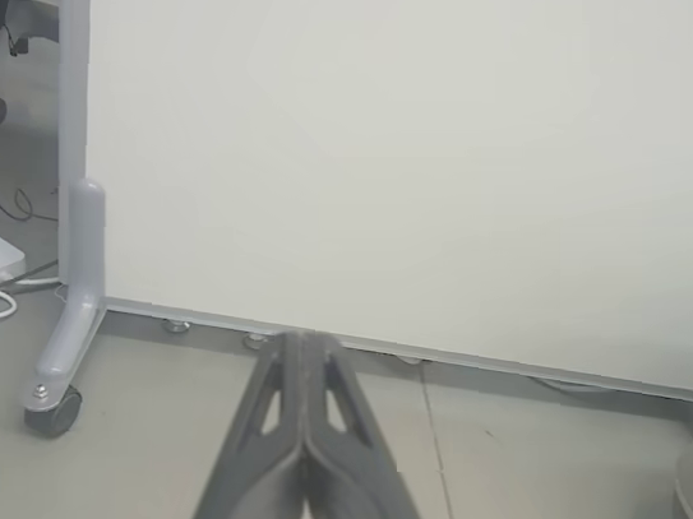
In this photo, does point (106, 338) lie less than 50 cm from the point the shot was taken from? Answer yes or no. No
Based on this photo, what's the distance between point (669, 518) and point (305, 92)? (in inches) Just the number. 28.5
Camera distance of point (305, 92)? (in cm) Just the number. 68.7
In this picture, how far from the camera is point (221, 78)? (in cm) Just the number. 67.2
